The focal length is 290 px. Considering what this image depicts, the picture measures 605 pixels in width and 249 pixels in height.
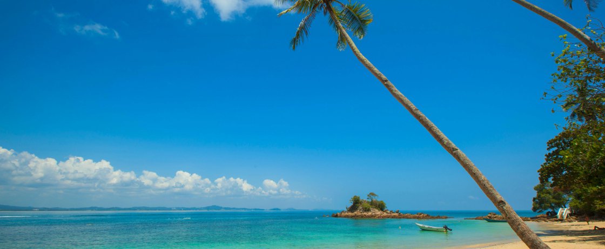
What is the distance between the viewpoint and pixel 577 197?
30750 mm

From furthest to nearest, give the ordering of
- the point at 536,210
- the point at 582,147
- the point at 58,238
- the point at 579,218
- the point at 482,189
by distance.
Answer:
1. the point at 536,210
2. the point at 579,218
3. the point at 58,238
4. the point at 582,147
5. the point at 482,189

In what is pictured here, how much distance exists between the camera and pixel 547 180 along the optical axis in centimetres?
3183

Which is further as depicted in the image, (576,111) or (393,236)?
(393,236)

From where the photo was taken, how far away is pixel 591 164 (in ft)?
39.9

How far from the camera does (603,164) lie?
38.9 ft

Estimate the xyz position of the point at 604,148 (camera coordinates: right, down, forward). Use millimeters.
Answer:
(11641, 905, 11305)

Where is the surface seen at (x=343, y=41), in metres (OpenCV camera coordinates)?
(1.59, -3.20, 11.41)

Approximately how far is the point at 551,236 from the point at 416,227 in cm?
2309

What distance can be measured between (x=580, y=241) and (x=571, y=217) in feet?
108

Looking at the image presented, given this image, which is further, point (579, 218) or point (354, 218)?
point (354, 218)

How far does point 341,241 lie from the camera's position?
25.4 m

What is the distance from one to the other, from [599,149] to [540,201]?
5792cm

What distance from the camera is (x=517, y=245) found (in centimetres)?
1831

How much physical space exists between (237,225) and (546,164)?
4567cm

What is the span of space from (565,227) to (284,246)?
2873 centimetres

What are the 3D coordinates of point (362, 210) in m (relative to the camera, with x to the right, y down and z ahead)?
(15.58, 22.29, 75.94)

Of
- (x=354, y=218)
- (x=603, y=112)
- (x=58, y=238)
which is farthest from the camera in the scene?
(x=354, y=218)

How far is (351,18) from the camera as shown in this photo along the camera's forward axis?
432 inches

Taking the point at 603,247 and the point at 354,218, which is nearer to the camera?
the point at 603,247

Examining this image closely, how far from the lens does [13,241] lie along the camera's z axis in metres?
26.3

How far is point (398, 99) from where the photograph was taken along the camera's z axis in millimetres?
7016

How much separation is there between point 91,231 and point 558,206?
75266 mm
